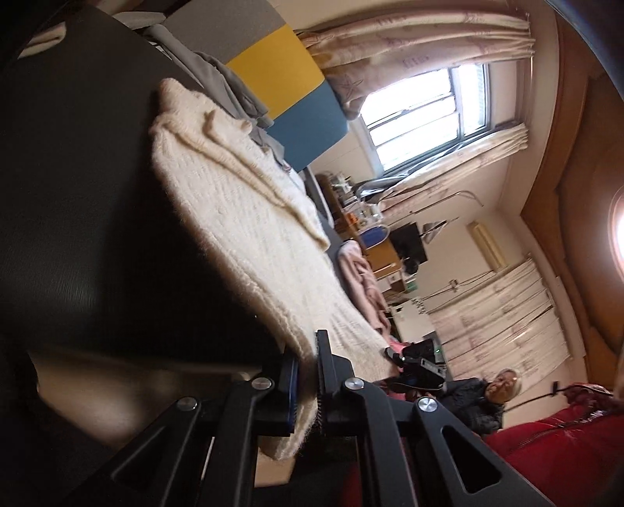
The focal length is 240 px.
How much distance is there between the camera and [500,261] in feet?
8.263

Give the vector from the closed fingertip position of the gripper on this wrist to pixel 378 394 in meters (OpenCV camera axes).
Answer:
(0.025, 0.008, -0.058)

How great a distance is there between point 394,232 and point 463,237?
4.370 feet

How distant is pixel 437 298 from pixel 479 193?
4.945ft

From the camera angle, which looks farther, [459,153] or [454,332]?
[454,332]

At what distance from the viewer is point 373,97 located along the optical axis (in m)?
1.312

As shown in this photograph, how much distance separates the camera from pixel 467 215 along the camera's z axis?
2.617 metres

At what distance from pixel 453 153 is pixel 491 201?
1.505 metres

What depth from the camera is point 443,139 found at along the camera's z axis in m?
1.701

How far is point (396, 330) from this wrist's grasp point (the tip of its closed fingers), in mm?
3005

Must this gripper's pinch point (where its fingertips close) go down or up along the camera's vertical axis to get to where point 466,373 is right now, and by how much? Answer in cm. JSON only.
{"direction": "down", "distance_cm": 128.7}

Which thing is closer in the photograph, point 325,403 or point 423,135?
point 325,403

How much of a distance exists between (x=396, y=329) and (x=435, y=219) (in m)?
1.436

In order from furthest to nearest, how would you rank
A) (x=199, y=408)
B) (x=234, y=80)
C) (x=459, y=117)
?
(x=459, y=117), (x=234, y=80), (x=199, y=408)

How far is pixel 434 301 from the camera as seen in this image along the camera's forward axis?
9.602 feet

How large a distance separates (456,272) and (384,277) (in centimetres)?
128.1

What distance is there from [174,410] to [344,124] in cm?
146.0

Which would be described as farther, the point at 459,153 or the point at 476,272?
the point at 476,272

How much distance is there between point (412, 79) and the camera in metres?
1.186

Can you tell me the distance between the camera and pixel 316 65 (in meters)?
0.911

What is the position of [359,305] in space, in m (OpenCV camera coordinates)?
(0.151, 0.100, 0.673)

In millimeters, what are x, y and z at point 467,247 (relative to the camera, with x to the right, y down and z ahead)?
(2291, -328, 2857)

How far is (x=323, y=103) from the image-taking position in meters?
1.023

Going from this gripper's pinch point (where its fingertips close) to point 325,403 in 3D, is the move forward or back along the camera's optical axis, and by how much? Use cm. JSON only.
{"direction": "back", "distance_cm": 5.5}

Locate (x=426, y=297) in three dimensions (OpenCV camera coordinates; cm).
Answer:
(164.5, 37.1, 298.6)

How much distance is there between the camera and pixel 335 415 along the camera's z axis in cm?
7.0

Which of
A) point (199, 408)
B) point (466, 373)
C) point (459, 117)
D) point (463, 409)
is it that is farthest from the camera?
point (466, 373)
